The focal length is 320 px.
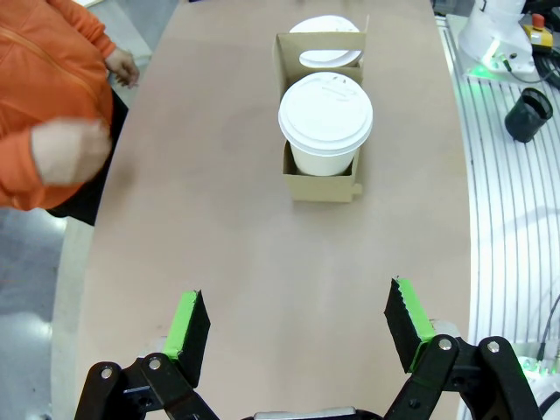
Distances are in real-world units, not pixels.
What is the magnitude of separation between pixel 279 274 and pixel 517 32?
772 millimetres

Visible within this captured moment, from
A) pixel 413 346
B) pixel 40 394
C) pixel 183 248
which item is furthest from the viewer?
pixel 40 394

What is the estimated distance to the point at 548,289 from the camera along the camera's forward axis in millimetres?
446

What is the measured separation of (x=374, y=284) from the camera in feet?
1.307

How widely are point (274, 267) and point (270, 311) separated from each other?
60 mm

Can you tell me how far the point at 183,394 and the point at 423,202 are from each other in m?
0.417

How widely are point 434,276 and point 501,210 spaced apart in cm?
28.6

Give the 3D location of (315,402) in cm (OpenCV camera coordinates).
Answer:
(4.7, 24.6, 36.5)

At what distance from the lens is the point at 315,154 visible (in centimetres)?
29.1

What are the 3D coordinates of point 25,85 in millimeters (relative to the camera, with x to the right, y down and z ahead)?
(-396, -202, 348)

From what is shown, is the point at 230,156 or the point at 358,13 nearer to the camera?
the point at 230,156

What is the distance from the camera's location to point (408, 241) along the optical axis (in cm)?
40.7

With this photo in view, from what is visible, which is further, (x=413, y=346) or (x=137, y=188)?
(x=137, y=188)

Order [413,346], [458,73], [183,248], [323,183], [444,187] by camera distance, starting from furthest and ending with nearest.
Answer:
[458,73], [183,248], [444,187], [323,183], [413,346]

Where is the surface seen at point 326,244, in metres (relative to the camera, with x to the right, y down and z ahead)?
(0.064, 0.041, 0.427)

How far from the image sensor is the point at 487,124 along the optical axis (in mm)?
584

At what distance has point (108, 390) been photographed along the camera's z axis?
7.6cm

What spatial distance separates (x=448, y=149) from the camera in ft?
1.424

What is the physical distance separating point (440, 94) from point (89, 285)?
2.277ft

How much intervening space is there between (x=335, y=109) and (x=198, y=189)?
11.24 inches

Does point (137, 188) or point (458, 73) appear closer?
point (137, 188)

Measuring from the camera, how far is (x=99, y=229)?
0.513 metres

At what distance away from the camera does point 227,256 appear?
451mm
